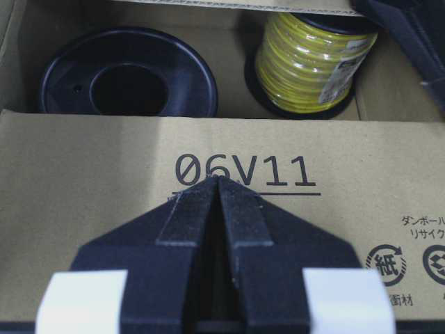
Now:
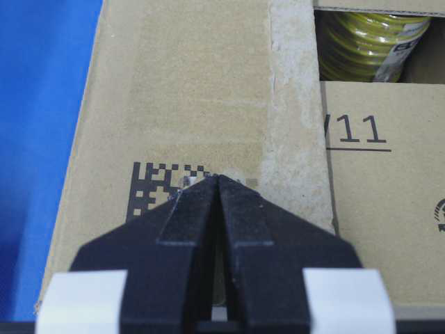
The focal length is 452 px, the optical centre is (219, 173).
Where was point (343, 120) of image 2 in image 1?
[270, 161]
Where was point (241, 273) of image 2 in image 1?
on the gripper
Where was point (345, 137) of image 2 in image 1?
[272, 180]
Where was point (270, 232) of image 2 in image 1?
on the gripper
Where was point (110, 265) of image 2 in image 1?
on the gripper
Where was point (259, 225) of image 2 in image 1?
on the gripper
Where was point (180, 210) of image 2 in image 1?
on the gripper
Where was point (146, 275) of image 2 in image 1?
on the gripper
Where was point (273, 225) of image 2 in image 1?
on the gripper
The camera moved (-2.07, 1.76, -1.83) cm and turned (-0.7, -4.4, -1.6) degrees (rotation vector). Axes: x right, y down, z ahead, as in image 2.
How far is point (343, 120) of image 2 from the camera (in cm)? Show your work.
Match in image 1: (270, 161)
Lens distortion: small
Without the rotation = (270, 161) rotated by (0.7, 4.4, 1.6) degrees = (306, 157)
Disparity in x = 306 − 343 = -37 px
Pixels from centre = 306 − 219 = 87 px
Depth = (focal length × move right − pixels from centre × move ahead) ÷ disparity = (452 × (-2.07) − 87 × (-1.83)) ÷ (-37) = (-935.64 − (-159.21)) ÷ (-37) = -776.43 ÷ (-37) = 21.0 cm
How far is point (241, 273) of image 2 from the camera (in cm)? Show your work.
Match in image 1: it moves with the camera, so can't triangulate
Depth by eye ≈ 8.3 cm
